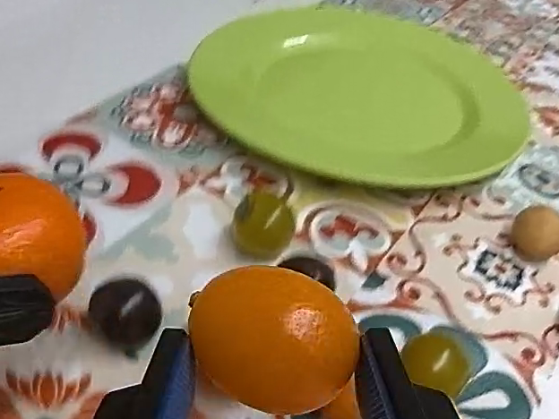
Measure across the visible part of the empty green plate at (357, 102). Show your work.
True size ≈ 21.7 cm
Edge pixels: (188, 61), (531, 134)
Apparent size = √((531 − 188)² + (134 − 61)²) = 351 px
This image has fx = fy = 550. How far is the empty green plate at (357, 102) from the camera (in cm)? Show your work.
Distance = focal length × true size / apparent size = 550 × 21.7 / 351 = 34.0 cm
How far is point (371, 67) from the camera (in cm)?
38.4
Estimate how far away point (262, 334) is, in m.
0.108
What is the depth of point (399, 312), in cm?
22.5
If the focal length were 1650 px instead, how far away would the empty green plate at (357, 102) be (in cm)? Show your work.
Distance = focal length × true size / apparent size = 1650 × 21.7 / 351 = 102.0 cm
